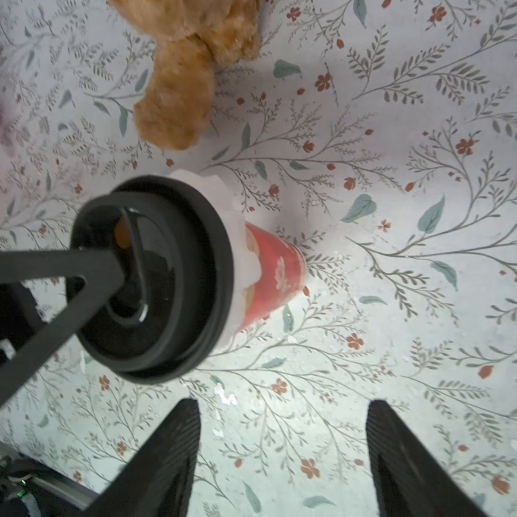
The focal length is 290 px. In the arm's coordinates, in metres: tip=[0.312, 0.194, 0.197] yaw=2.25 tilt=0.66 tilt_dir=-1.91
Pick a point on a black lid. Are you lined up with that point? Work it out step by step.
Black lid: pixel (154, 331)
Where the gripper would land if lowered vertically: (359, 329)
Gap right in the picture: about -0.059 m
Gap up in the picture: about 0.022 m
Picture right, in the arm's axes = (cos(yaw), sin(yaw)) = (cos(2.25), sin(2.25)) = (-0.628, 0.778)
Picture up, in the arm's axes = (-sin(yaw), cos(yaw)) = (-0.778, -0.628)
Move = gap right * picture right + gap up * picture up = -0.059 * (-0.628, 0.778) + 0.022 * (-0.778, -0.628) = (0.020, -0.060) m
New position = tip + move = (0.312, 0.194) + (0.020, -0.060) = (0.332, 0.134) m
Distance to move = sqrt(0.020^2 + (-0.060)^2) = 0.063 m
Lined up (within 0.02 m)? 0.063 >= 0.02, so no
